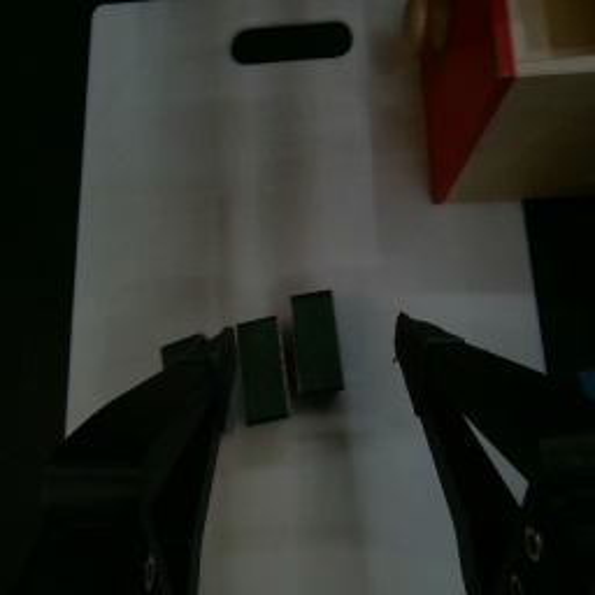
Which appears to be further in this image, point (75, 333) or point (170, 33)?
point (170, 33)

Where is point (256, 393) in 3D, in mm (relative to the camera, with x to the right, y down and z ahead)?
(-20, 33, 171)

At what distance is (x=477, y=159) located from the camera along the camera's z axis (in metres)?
0.18

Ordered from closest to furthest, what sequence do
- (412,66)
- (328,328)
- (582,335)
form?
1. (328,328)
2. (582,335)
3. (412,66)

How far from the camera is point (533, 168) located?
189 millimetres

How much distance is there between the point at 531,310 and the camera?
21.0cm

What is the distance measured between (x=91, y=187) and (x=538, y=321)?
0.28 m

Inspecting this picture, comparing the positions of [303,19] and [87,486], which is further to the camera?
[303,19]

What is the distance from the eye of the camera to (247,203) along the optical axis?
0.22 meters

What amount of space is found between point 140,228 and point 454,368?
0.19 metres

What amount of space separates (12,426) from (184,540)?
168 mm

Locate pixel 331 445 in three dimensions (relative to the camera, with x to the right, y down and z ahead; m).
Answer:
(0.017, 0.060, 0.200)

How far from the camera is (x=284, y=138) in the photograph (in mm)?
230

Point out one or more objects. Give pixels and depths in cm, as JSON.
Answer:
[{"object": "flat white cutting board", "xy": [166, 142], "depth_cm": 23.1}]

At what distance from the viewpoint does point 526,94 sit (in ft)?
0.47

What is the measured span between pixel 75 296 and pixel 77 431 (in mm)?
162

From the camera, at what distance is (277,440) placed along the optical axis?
20.0 centimetres

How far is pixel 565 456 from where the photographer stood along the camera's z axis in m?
0.07
